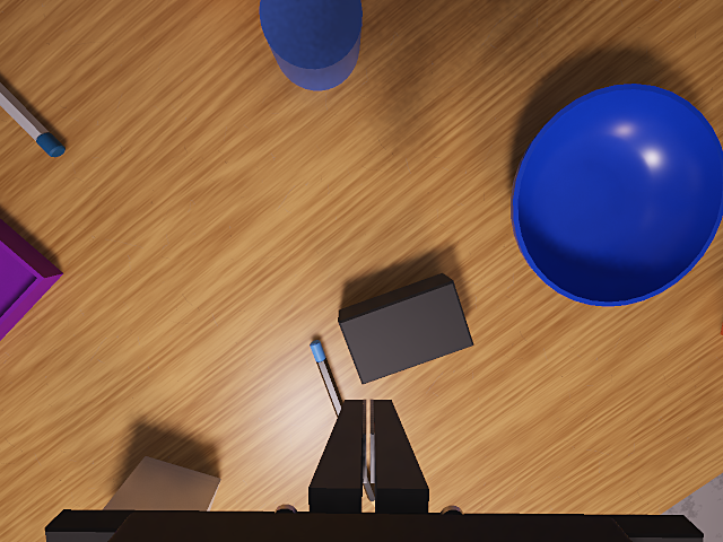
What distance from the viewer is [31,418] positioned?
0.272 m

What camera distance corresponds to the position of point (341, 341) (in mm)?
272

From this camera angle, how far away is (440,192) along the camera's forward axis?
0.844 feet

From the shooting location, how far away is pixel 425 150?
0.828 feet

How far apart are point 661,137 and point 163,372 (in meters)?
0.364

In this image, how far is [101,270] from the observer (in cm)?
25.7

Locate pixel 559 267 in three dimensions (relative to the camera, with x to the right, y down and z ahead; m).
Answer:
(0.133, -0.003, 0.256)

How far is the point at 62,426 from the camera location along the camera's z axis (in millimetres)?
274

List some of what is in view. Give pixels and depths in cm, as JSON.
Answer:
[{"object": "pencil", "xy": [336, 400], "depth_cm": 27.1}, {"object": "cylinder", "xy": [313, 38], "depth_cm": 20.3}, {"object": "block", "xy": [404, 328], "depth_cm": 24.1}, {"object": "bowl", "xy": [619, 194], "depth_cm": 25.8}]

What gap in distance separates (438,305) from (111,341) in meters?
0.225

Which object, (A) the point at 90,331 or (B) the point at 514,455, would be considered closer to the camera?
(A) the point at 90,331

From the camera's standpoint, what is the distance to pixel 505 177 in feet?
0.845

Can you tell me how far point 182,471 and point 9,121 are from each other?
25.9 cm

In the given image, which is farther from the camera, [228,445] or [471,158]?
[228,445]

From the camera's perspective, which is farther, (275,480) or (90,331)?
(275,480)

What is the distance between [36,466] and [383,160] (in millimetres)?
331

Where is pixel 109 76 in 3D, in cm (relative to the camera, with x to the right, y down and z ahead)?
(-15.6, -12.1, 23.7)

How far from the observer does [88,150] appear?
244mm
